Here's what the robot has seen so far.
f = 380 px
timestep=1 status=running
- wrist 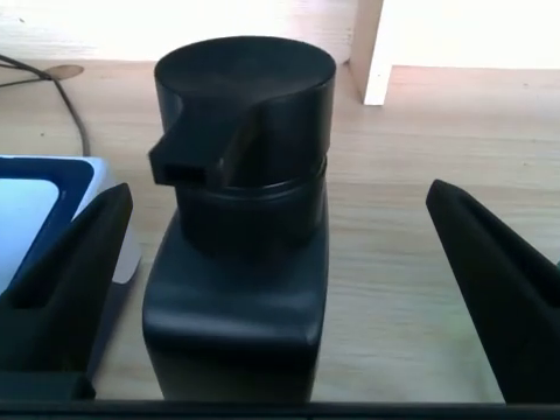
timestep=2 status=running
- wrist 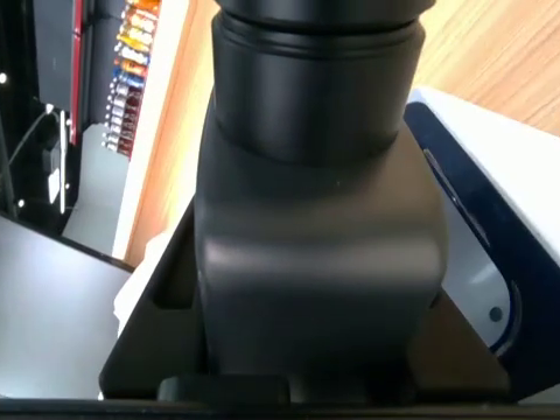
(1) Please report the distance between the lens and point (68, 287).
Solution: 25.8 in
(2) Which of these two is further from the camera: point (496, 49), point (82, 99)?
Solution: Point (82, 99)
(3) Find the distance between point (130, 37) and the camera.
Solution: 65.1 in
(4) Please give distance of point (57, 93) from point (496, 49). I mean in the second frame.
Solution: 89.8 in
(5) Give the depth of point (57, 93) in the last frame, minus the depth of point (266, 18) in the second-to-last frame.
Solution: 62.6 in
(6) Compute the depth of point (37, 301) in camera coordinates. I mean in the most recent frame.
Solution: 25.9 in
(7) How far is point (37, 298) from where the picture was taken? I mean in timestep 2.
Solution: 25.8 in
